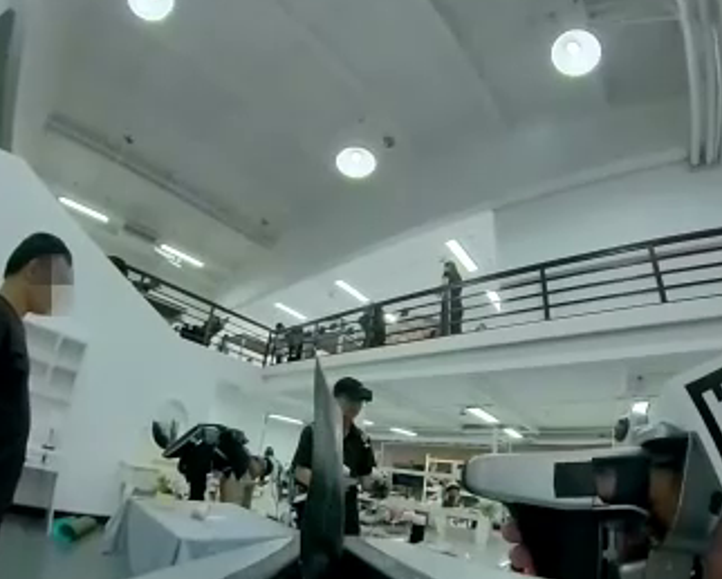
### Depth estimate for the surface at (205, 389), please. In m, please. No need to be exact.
4.6 meters

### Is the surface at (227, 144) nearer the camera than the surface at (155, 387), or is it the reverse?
the surface at (155, 387)

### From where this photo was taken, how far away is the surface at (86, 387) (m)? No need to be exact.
3.1 meters

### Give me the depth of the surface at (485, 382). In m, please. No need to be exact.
4.8 meters

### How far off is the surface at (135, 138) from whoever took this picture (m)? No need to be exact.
5.9 meters

